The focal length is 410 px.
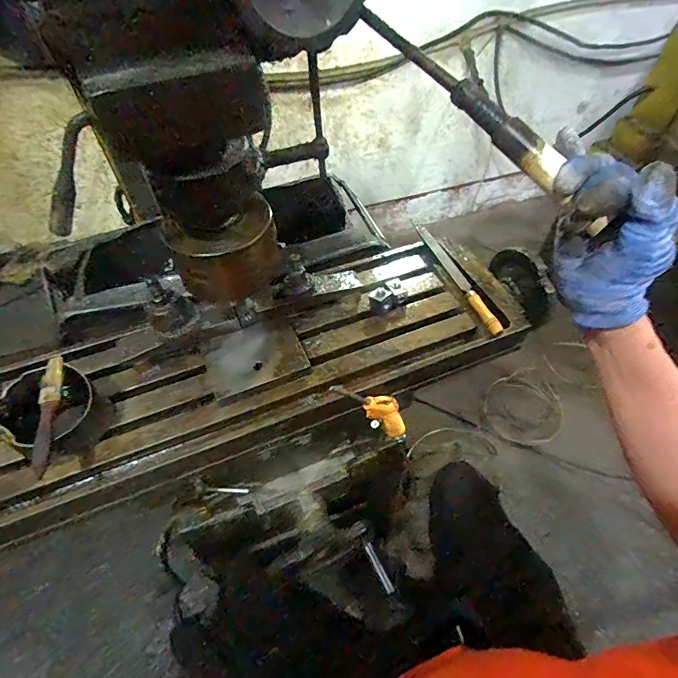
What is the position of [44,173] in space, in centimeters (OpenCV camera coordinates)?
(-100.6, -56.5, 143.1)

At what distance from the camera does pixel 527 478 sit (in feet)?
4.337

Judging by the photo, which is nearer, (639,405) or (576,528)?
(639,405)

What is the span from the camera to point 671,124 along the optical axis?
4.211ft

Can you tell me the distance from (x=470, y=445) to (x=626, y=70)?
6.075 feet

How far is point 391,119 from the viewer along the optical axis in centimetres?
172.6

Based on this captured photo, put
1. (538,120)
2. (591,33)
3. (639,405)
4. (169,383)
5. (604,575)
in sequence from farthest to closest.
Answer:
(538,120), (591,33), (604,575), (169,383), (639,405)

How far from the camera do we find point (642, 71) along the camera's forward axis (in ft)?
6.137

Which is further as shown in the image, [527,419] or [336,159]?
[336,159]

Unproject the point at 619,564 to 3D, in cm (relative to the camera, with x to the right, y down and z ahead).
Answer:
(83.1, 66.8, 120.2)

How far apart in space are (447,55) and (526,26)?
424 millimetres

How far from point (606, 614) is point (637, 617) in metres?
0.077

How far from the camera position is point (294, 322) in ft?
1.978

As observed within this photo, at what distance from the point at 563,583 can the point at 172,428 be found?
1308 mm

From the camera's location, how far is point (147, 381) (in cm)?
55.1

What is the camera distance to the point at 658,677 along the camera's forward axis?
210 mm

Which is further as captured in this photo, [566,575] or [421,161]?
[421,161]

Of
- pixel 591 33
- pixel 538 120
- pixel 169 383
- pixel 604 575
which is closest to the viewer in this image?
pixel 169 383

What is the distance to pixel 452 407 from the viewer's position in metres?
1.476

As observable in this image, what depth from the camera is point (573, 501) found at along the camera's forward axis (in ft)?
4.255

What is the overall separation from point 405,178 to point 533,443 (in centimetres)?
128.7

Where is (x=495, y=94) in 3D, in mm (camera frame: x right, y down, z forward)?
(635, -988, 1678)

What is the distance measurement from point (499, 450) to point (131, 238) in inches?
47.74
